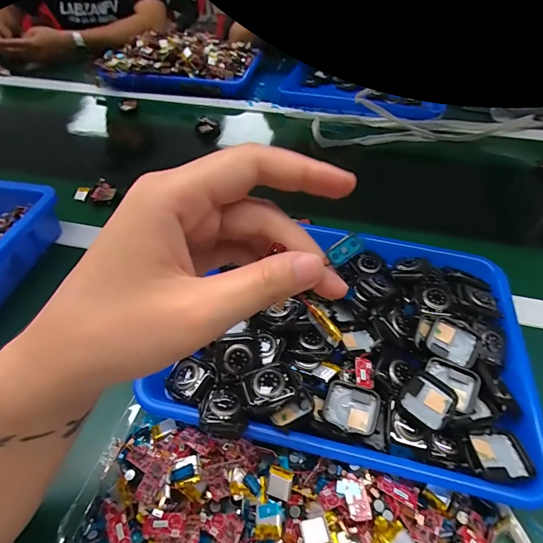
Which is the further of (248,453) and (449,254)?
(449,254)

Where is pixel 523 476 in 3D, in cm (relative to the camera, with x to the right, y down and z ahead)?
(17.9, 14.6, 25.5)

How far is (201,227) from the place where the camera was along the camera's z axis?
0.130 meters

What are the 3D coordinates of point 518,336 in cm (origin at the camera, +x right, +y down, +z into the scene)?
(22.7, 6.0, 33.1)

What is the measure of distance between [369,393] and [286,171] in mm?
225

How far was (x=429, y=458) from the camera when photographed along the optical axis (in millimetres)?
271

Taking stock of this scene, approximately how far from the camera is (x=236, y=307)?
12.4cm

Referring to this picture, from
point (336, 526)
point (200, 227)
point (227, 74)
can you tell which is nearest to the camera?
point (200, 227)

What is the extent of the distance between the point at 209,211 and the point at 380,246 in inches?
13.02

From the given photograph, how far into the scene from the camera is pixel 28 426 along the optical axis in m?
0.141

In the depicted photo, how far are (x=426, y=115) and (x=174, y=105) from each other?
53.8 centimetres

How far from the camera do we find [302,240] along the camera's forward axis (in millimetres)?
152

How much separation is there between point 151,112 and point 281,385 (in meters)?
0.712

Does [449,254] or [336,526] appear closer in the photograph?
[336,526]

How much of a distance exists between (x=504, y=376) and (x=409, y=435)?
0.112m

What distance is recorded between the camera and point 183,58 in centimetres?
74.5

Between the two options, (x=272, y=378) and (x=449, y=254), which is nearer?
(x=272, y=378)

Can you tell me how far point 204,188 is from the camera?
12.3 centimetres

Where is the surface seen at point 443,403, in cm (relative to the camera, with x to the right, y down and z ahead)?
(13.6, 10.5, 28.4)

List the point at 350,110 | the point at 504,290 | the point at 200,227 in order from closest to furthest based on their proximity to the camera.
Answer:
the point at 200,227 → the point at 504,290 → the point at 350,110

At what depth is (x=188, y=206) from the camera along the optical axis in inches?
4.81

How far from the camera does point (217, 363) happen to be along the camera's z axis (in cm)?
29.9

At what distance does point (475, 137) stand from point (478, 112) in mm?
85
